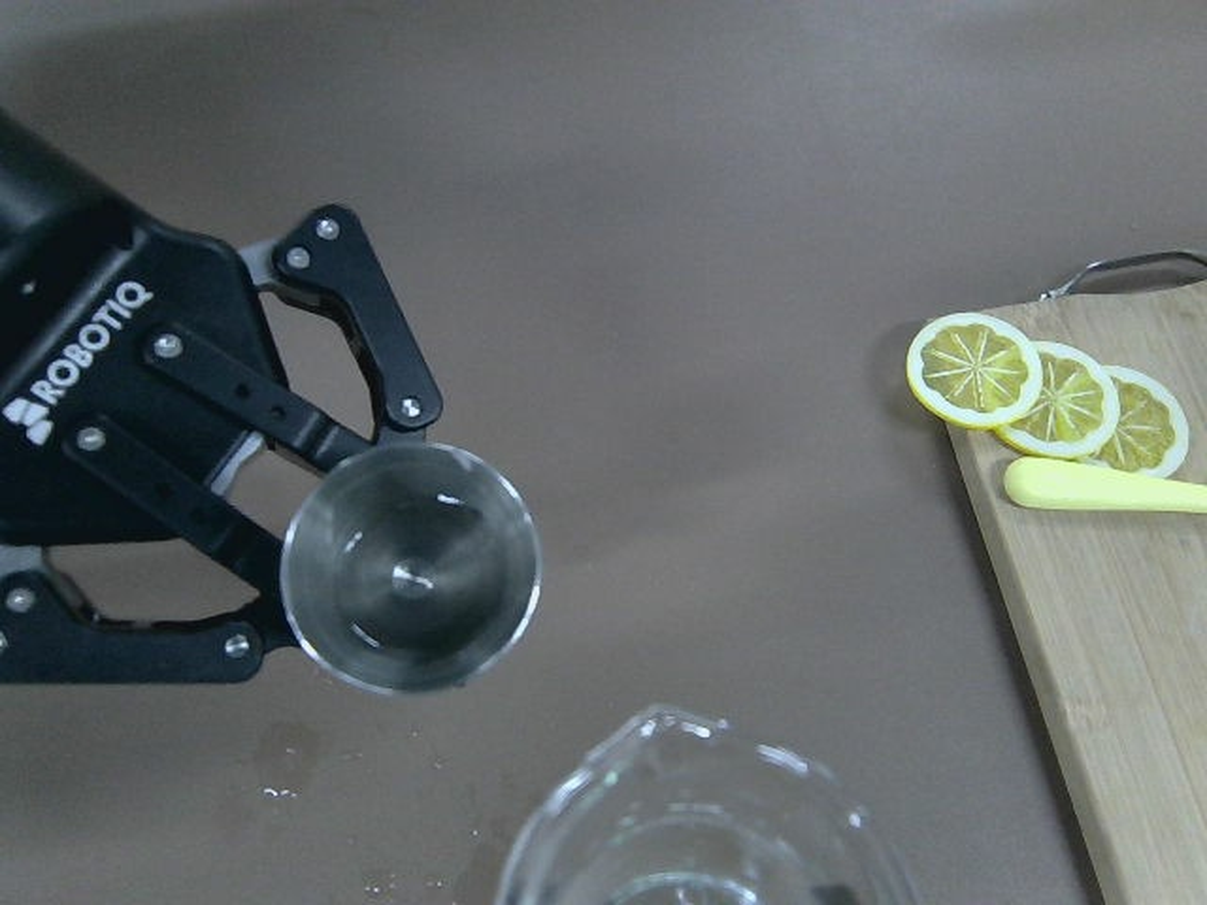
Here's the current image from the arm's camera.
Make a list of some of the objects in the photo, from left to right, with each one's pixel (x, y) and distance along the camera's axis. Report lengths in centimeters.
clear glass pitcher: [676, 807], 35.0 cm
lemon slice: [970, 370], 40.0 cm
yellow handle utensil: [1028, 481], 37.7 cm
lemon slice: [1075, 411], 39.0 cm
wooden cutting board: [1107, 611], 36.8 cm
lemon slice: [1151, 434], 39.0 cm

